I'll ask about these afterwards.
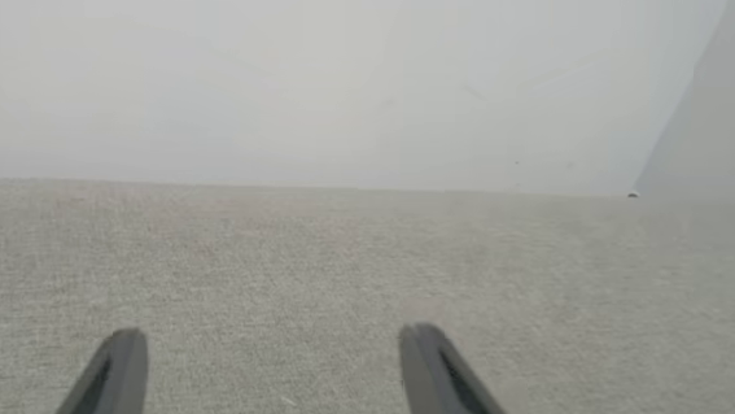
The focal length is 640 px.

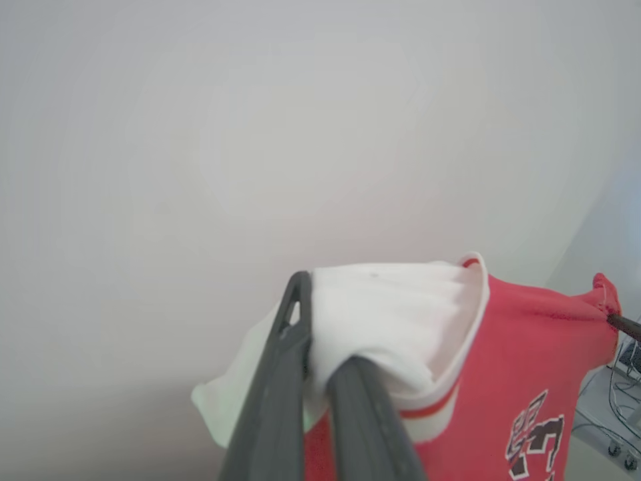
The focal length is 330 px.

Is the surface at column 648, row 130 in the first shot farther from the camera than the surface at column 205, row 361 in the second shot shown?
Yes

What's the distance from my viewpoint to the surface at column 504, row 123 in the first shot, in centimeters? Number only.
66.1

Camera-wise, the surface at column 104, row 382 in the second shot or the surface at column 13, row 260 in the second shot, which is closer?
surface at column 13, row 260 in the second shot

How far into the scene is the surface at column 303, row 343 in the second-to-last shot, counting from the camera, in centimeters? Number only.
23.0

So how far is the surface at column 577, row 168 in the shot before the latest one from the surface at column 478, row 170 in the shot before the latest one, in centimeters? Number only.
13.3

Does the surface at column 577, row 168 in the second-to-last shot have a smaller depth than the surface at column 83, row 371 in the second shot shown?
No

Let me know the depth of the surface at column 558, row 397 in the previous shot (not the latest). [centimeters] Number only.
23.8

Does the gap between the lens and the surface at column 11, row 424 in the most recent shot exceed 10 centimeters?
Yes

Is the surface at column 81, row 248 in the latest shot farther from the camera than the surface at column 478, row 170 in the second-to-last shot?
No

